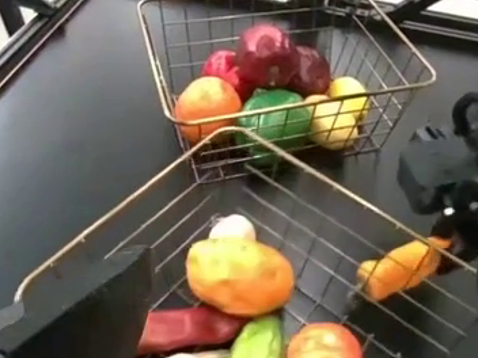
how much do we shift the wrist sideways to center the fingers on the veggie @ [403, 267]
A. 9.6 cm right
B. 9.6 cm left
A. 9.6 cm right
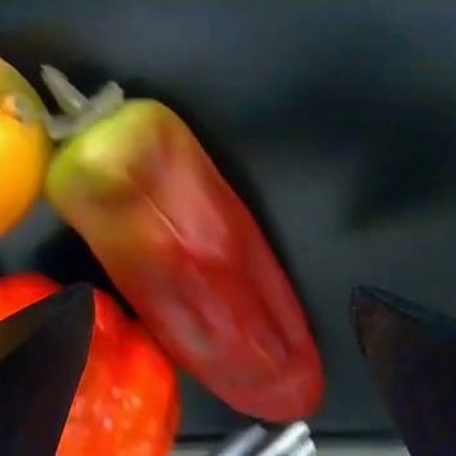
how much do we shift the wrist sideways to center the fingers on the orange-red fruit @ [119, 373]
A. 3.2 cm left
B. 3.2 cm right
A. 3.2 cm left
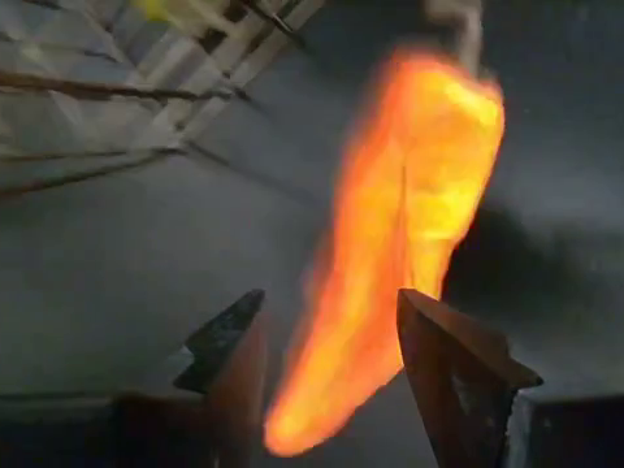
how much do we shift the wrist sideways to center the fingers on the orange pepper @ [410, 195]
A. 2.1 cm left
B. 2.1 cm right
B. 2.1 cm right
